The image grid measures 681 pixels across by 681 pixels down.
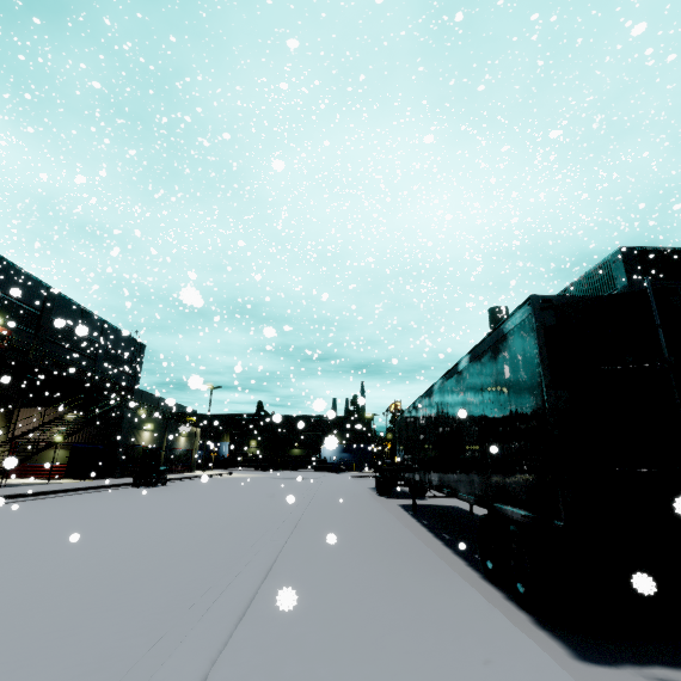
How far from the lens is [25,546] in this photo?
7.28 metres

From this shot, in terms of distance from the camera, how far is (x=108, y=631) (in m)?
3.75

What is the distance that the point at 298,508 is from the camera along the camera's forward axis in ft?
38.4

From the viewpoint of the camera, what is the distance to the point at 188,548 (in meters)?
7.36

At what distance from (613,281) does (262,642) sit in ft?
99.3

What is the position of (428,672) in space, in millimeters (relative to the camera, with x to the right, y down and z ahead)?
(613, 2317, 2657)

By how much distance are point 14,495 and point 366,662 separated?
18.0 meters

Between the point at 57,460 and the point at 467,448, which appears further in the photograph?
the point at 57,460

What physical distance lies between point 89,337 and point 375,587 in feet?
133

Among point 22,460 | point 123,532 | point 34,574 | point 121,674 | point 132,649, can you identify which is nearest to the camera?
point 121,674

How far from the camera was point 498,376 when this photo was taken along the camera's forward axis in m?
6.12

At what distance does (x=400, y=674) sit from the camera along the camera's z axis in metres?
2.64

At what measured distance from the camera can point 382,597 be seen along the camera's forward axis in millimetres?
4115

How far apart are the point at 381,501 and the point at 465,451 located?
13.3m

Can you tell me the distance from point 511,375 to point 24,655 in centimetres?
620

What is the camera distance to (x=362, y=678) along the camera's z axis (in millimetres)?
2579

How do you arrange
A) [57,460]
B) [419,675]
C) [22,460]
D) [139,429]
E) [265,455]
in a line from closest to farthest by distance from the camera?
[419,675] → [22,460] → [57,460] → [139,429] → [265,455]

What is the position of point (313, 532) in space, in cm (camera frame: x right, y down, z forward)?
(-55, 400, 790)

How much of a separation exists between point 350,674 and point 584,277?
32.6 m

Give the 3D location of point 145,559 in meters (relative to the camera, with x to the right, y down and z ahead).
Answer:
(-3.38, 3.81, 6.51)

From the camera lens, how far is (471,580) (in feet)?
21.4

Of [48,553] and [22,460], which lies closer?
[48,553]

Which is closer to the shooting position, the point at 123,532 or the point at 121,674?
the point at 121,674
